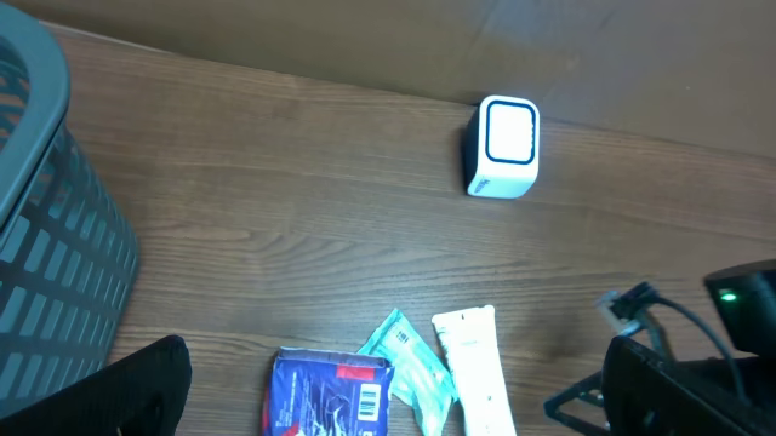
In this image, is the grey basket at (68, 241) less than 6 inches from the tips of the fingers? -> no
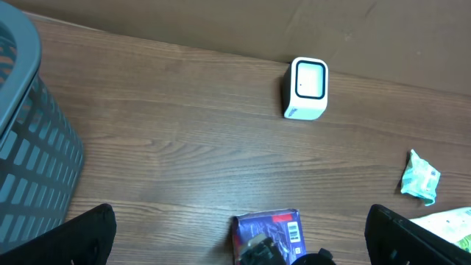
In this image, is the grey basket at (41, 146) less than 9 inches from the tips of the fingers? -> no
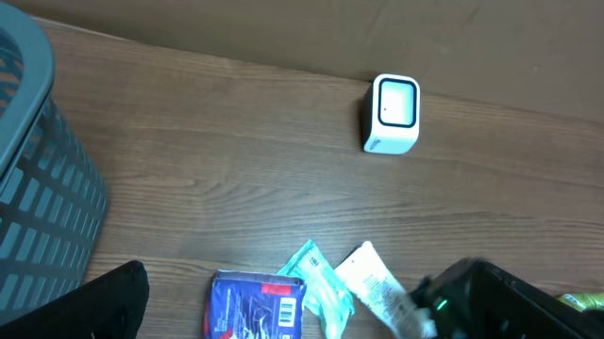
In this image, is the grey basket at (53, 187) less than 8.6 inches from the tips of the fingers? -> no
